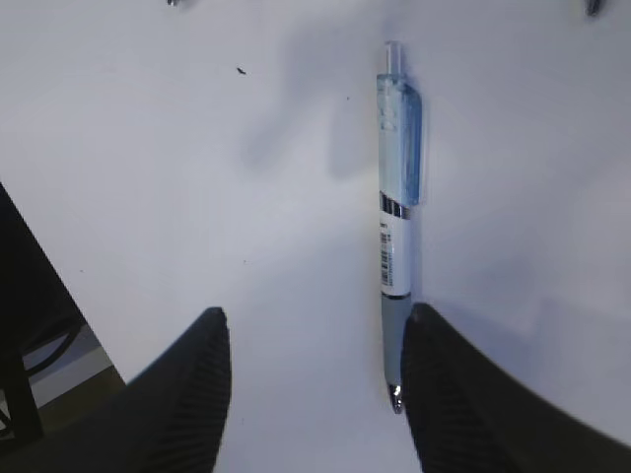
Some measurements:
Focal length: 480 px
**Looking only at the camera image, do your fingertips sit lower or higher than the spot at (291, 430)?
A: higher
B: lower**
A

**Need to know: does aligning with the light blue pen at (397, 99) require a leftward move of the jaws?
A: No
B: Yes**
A

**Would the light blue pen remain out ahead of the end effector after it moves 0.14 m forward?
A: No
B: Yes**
A

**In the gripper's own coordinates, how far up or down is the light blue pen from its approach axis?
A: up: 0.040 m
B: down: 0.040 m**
A

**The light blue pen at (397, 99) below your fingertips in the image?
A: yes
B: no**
B

